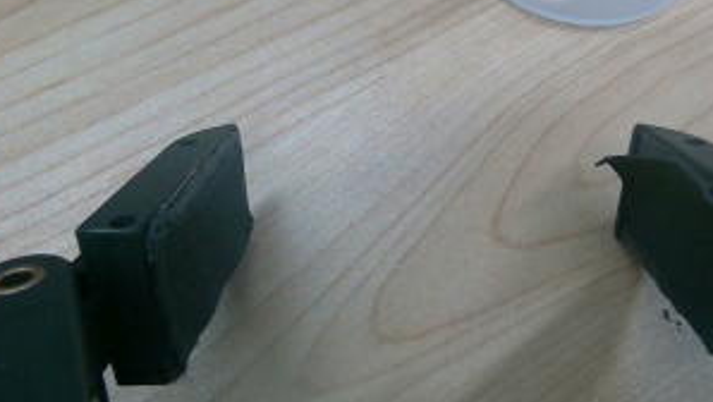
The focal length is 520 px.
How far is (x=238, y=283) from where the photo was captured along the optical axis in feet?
0.344

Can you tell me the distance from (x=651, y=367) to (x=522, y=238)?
0.110ft

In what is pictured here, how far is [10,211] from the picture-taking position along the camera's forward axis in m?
0.113

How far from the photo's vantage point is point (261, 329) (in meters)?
0.101

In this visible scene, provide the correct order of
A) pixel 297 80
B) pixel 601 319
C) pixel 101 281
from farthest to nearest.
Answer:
pixel 297 80, pixel 601 319, pixel 101 281

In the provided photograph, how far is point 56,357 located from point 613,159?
0.101 meters

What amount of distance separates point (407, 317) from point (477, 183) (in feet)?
0.104

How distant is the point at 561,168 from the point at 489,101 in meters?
0.022

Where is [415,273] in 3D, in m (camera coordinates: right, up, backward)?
(0.012, -0.014, -0.103)

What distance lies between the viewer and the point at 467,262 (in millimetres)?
104

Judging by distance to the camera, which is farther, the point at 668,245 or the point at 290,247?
the point at 290,247

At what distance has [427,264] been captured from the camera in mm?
104

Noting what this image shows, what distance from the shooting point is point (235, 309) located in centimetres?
10.3

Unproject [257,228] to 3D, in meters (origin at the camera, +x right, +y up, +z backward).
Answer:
(-0.020, -0.005, -0.109)

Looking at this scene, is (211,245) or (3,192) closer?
(211,245)

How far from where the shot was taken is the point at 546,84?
0.117 meters

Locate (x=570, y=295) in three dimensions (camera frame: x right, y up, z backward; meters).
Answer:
(0.042, -0.019, -0.100)

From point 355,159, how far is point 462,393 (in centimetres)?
5.1

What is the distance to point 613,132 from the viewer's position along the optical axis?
11.2cm

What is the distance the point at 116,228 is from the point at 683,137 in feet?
0.284

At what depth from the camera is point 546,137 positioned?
0.112 m

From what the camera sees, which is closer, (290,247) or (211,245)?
(211,245)

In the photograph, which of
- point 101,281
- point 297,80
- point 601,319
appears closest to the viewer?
point 101,281
